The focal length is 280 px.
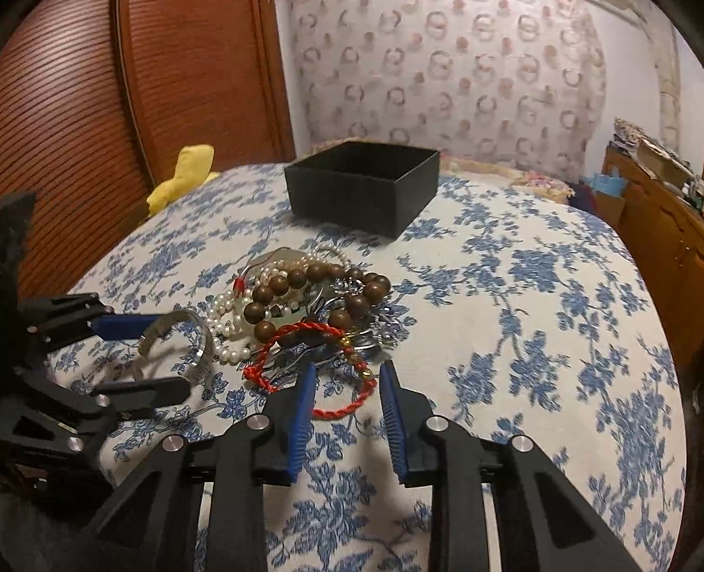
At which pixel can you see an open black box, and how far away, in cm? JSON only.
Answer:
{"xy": [362, 190], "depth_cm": 24.3}

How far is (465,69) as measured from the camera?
140.7cm

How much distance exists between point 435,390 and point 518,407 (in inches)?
2.04

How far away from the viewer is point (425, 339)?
173 mm

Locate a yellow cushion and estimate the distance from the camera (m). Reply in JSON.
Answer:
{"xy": [187, 171], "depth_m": 0.599}

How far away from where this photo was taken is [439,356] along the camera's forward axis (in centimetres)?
16.2

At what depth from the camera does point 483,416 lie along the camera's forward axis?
12.9 cm

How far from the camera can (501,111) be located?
1.506m

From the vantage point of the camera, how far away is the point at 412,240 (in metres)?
0.256

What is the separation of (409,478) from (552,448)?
108 millimetres

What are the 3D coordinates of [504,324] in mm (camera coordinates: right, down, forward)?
(106, 25, 175)

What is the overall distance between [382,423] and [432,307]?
90 mm

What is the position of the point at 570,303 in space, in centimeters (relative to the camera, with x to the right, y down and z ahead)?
(17.9, 1.2, 18.2)

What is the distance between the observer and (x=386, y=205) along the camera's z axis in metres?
0.239

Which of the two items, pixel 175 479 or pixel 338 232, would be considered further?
pixel 338 232

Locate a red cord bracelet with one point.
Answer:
(302,332)

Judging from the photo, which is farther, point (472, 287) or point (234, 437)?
point (472, 287)

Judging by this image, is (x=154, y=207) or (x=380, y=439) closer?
(x=380, y=439)

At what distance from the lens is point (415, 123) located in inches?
71.90

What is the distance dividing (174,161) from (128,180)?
0.185 meters
